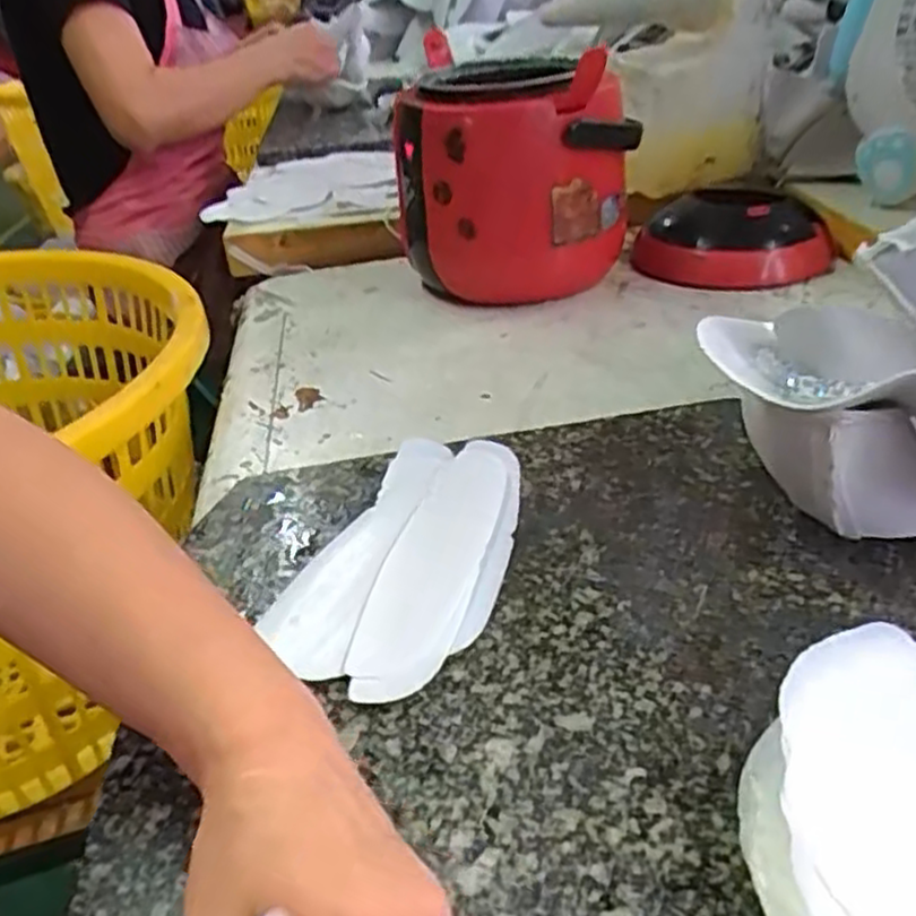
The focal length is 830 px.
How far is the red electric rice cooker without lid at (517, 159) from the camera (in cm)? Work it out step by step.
Edges: (517, 58), (517, 304)
Actual span ≈ 19.6 cm
Apparent span = 304 - 58 = 246 px
Distance from the camera = focal length × actual span / apparent span = 830 × 19.6 / 246 = 66.1 cm
